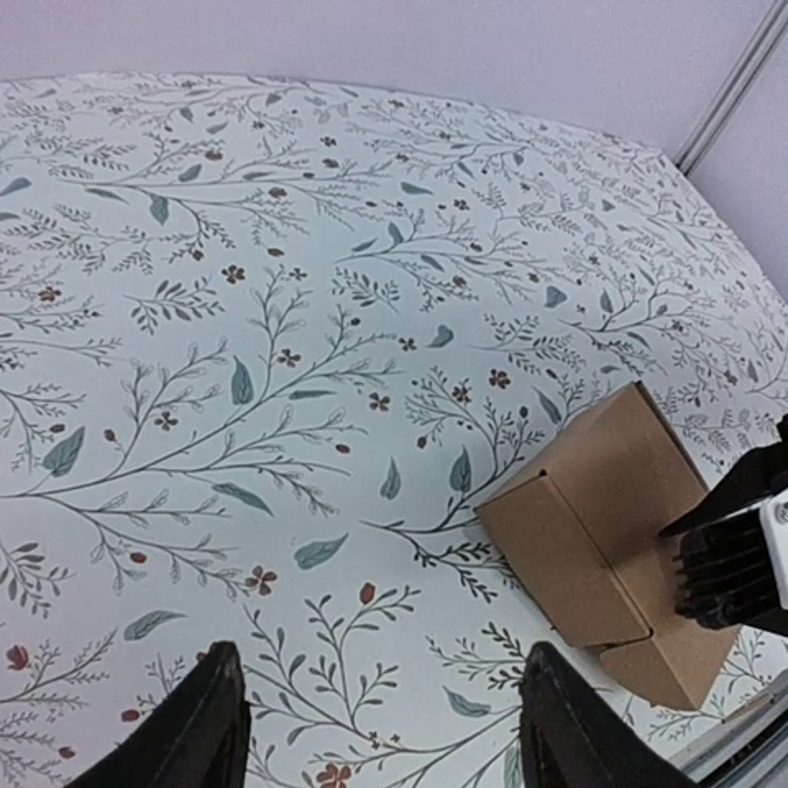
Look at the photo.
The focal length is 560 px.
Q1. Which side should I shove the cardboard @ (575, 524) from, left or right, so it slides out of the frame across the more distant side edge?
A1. Right

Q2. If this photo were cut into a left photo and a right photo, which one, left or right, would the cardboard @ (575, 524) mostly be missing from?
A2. Left

